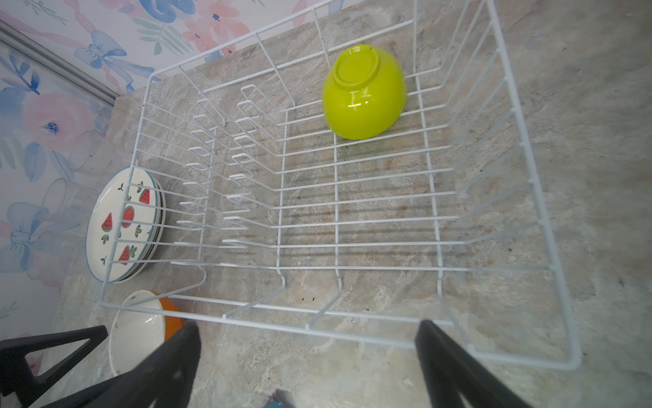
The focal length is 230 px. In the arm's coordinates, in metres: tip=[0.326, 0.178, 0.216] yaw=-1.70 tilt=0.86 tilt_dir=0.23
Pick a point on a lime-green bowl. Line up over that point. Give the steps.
Lime-green bowl: pixel (365, 88)
Going straight down, the gripper lands at: (371, 302)
Gap right in the image ≈ 0.025 m (measured in the arm's xy plane; from this camera angle, the point appears left of the landing spot)
Gap up in the image ≈ 0.216 m
Image right, in the arm's axes = (cos(yaw), sin(yaw)) = (cos(-1.70), sin(-1.70)) = (-0.129, -0.992)
Image up, in the arm's axes = (-sin(yaw), cos(yaw)) = (0.992, -0.129)
Move = gap right × image right + gap up × image up = 0.025 × (-0.129, -0.992) + 0.216 × (0.992, -0.129) = (0.211, -0.053) m
Goal = tip + move = (0.326, 0.178) + (0.211, -0.053) = (0.537, 0.125) m
Distance to move = √(0.211² + (-0.053)²) = 0.218 m
Lined up before moving (within 0.02 m)? 0.218 ≥ 0.02, so no
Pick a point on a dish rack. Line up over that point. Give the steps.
Dish rack: pixel (397, 225)
Going straight down, the gripper lands at: (371, 302)
Gap right in the image ≈ 0.040 m
Gap up in the image ≈ 0.084 m
Image right, in the arm's axes = (cos(yaw), sin(yaw)) = (cos(-1.70), sin(-1.70)) = (-0.129, -0.992)
Image up, in the arm's axes = (-sin(yaw), cos(yaw)) = (0.992, -0.129)
Move = gap right × image right + gap up × image up = 0.040 × (-0.129, -0.992) + 0.084 × (0.992, -0.129) = (0.078, -0.051) m
Goal = tip + move = (0.326, 0.178) + (0.078, -0.051) = (0.404, 0.127) m
Distance to move = √(0.078² + (-0.051)²) = 0.093 m
Lined up before moving (within 0.02 m)? 0.093 ≥ 0.02, so no
